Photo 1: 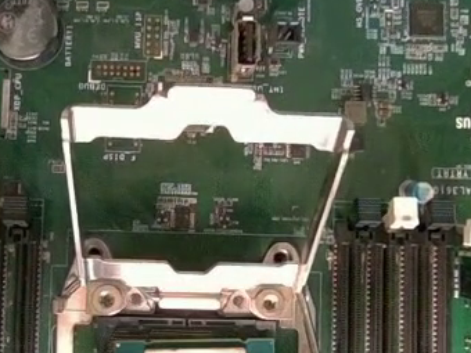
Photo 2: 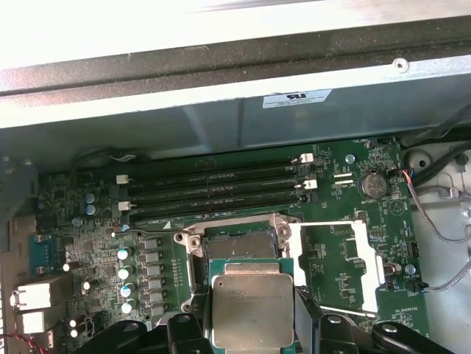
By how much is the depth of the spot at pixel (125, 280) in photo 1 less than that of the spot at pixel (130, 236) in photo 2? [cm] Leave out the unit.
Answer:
8.2
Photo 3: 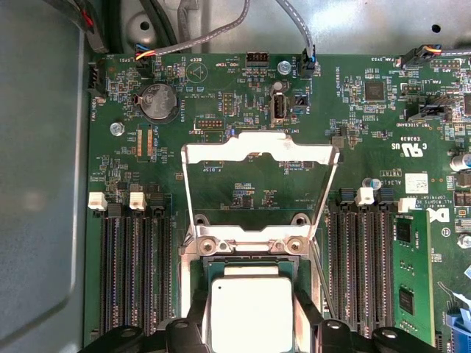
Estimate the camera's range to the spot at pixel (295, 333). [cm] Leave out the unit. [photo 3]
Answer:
14.4
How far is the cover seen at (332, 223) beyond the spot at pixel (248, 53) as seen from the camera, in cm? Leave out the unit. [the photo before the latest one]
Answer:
14.4
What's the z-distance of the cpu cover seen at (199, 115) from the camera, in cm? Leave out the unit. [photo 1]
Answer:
11.6
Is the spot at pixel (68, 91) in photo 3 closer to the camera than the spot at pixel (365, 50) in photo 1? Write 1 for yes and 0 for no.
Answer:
1
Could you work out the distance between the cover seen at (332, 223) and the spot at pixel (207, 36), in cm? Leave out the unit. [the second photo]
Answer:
19.9
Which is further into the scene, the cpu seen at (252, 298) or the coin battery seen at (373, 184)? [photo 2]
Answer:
coin battery
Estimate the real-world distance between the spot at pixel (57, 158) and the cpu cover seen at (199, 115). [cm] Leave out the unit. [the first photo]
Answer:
6.3
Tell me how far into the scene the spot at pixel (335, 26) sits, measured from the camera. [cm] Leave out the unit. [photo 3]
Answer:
18.4
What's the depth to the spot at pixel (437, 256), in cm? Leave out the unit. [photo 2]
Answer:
24.8
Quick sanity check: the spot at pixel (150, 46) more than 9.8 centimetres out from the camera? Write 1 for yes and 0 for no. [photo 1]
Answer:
1
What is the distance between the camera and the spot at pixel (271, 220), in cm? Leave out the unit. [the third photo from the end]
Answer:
16.7
